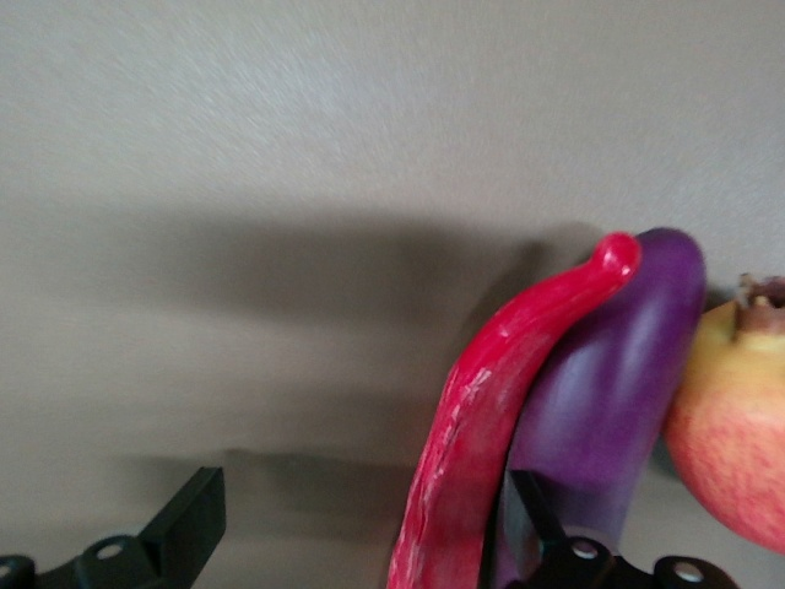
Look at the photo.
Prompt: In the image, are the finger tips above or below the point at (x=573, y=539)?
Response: above

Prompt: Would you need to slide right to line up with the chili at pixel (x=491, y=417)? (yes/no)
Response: yes

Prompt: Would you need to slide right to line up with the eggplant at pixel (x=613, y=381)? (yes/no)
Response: yes

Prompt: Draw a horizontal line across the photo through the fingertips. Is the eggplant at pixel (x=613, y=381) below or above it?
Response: above

